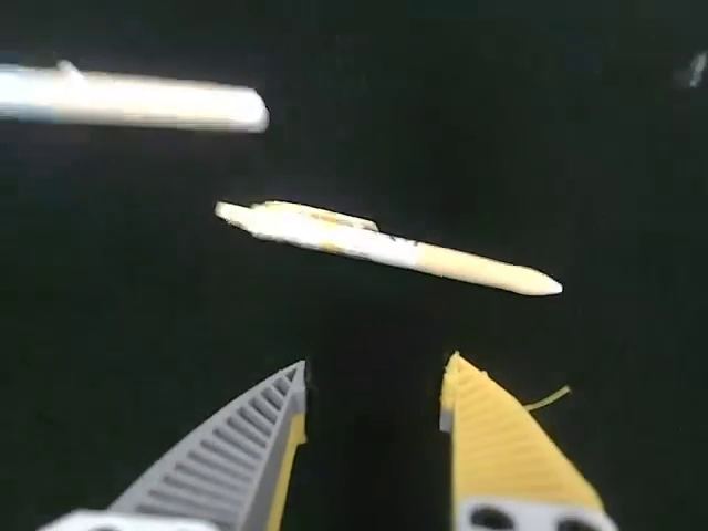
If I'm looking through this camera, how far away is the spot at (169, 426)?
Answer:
~19.3 cm.
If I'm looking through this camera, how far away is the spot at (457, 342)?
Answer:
~22.3 cm.
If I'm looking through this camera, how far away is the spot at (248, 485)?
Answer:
~8.9 cm.
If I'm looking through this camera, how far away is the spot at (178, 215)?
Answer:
~19.8 cm.
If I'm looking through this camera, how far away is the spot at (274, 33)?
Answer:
~21.3 cm.
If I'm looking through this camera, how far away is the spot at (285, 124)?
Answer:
~21.1 cm.
